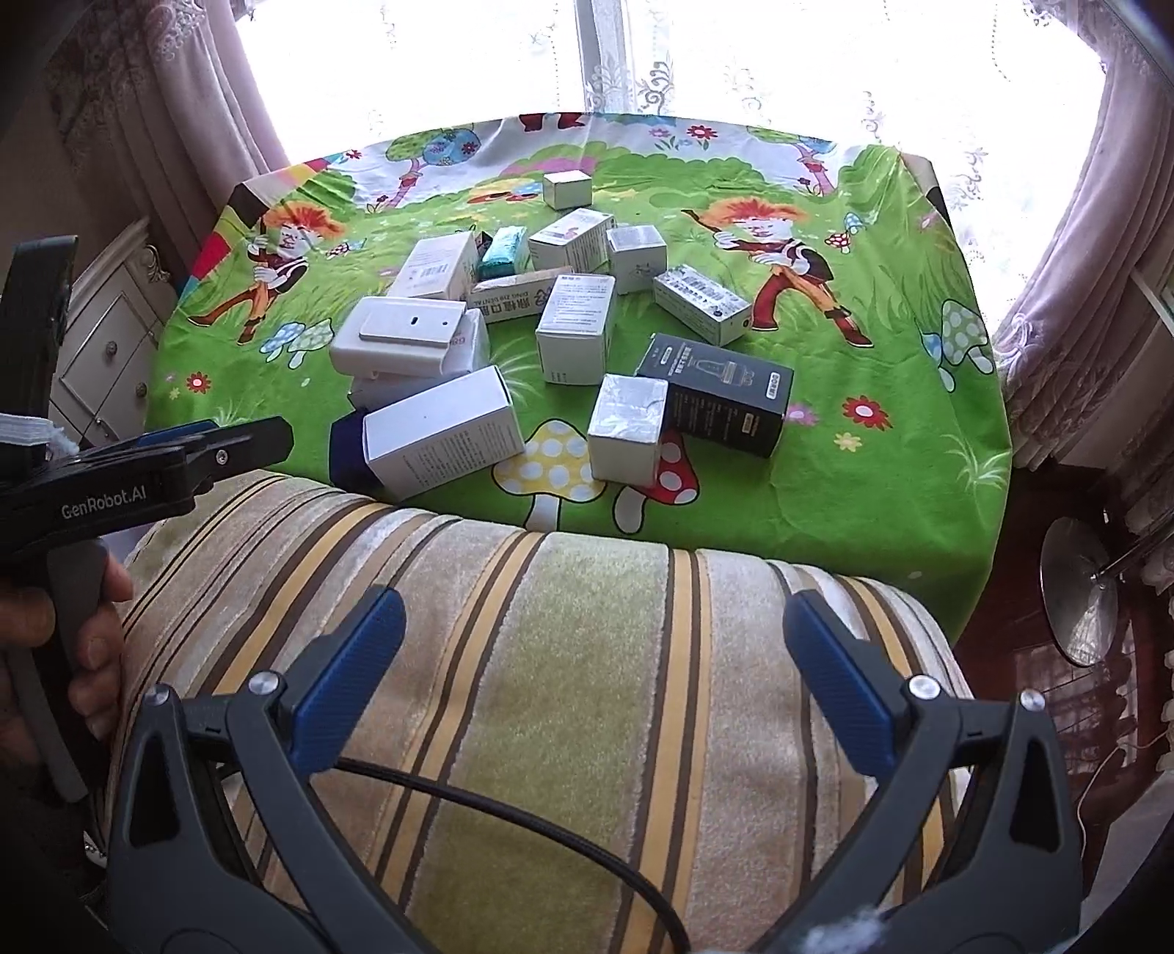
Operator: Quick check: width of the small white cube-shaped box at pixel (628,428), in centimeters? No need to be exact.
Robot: 3 cm.
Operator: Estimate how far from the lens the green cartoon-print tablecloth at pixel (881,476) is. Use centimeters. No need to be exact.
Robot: 23 cm.
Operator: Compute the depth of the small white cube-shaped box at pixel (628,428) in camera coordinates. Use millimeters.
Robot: 211 mm.
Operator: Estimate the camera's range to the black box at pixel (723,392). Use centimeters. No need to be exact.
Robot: 23 cm.
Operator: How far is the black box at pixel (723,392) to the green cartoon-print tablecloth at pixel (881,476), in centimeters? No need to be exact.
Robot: 11 cm.
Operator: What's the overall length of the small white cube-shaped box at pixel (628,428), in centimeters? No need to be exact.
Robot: 6 cm.
